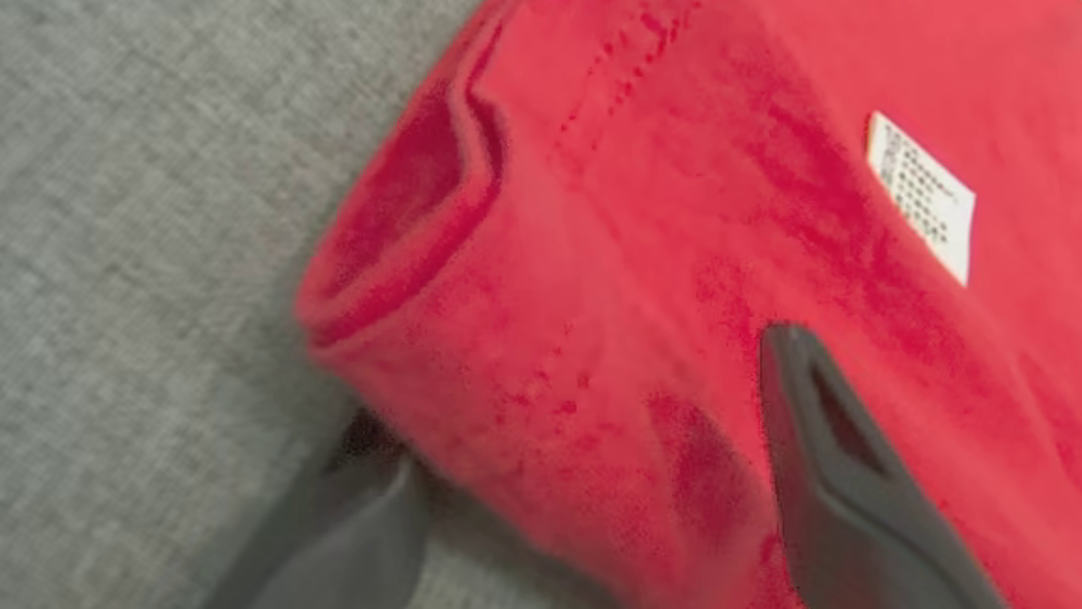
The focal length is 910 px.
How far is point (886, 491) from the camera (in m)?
0.080
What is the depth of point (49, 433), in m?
0.077
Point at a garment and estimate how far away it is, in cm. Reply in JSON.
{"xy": [789, 109], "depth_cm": 13.5}
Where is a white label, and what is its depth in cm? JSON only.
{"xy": [929, 193], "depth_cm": 16.2}
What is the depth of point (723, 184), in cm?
12.9
